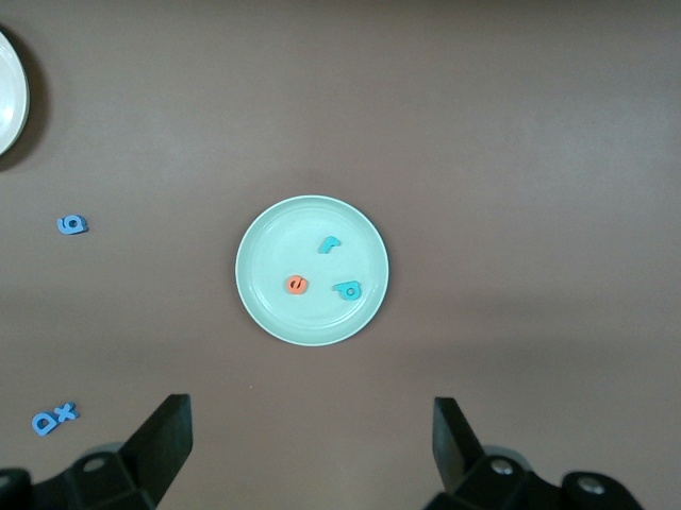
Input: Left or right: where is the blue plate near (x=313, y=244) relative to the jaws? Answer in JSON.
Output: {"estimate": "left"}
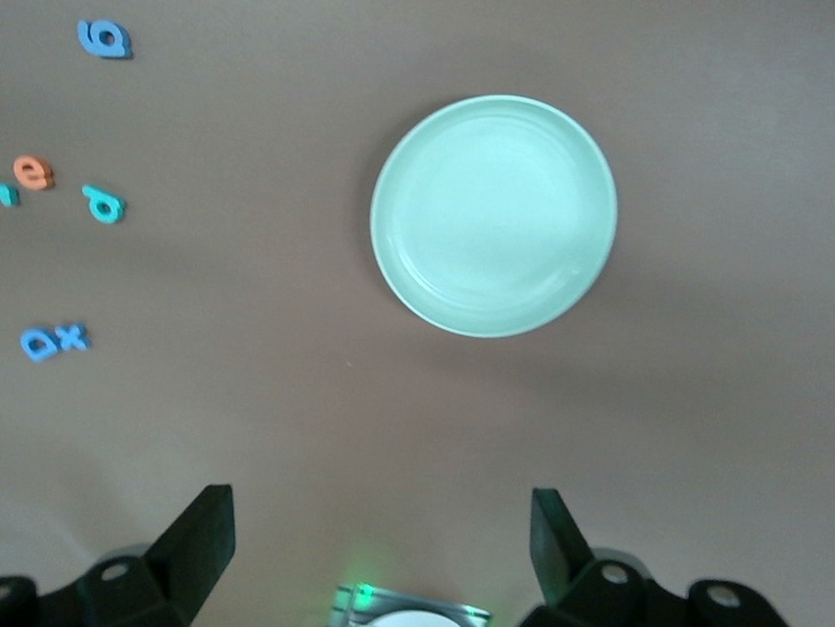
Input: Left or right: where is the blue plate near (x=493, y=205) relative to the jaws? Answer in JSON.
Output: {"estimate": "right"}
